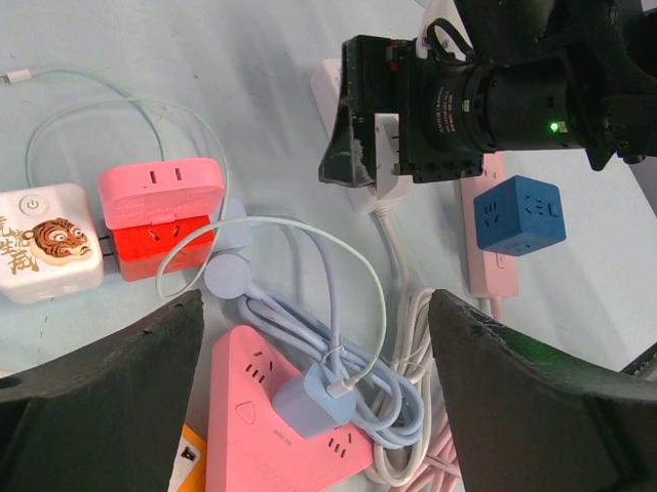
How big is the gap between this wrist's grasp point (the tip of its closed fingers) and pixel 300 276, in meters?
0.251

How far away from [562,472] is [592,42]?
20.2 centimetres

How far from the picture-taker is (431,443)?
1.262 feet

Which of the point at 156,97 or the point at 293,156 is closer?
the point at 156,97

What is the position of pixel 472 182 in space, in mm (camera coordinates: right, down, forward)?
(158, -70, 489)

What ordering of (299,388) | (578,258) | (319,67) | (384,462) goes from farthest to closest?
1. (578,258)
2. (319,67)
3. (384,462)
4. (299,388)

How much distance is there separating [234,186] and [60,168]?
0.456 feet

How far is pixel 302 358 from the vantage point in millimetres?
373

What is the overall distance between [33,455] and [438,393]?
15.75 inches

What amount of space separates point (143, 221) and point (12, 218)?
0.070 m

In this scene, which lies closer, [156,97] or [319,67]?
[156,97]

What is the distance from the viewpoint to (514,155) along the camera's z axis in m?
0.565

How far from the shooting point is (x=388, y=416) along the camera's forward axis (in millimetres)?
330

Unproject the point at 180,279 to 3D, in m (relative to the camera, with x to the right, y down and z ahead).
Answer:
(-0.121, 0.027, 0.356)

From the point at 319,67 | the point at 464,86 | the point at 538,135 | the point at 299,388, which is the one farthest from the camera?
the point at 319,67

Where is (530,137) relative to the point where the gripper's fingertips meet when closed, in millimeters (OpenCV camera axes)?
(118, -80, 101)

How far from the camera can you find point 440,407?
409 millimetres

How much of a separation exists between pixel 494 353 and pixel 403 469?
0.294m

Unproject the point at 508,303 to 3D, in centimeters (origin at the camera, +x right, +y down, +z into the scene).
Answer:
(19.8, 6.4, 48.9)

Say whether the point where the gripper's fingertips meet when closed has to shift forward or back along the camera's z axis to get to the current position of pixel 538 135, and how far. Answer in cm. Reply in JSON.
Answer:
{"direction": "forward", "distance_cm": 9.6}

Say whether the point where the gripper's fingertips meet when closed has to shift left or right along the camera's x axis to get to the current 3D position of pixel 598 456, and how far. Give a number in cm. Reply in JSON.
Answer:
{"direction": "right", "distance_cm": 4.1}

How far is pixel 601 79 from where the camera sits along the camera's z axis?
8.14 inches

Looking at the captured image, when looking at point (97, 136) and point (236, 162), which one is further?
point (236, 162)

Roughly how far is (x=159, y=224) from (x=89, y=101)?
0.170 metres

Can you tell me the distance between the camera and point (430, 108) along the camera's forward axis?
29.5cm

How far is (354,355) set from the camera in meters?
0.358

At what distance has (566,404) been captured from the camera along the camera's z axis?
6.8 centimetres
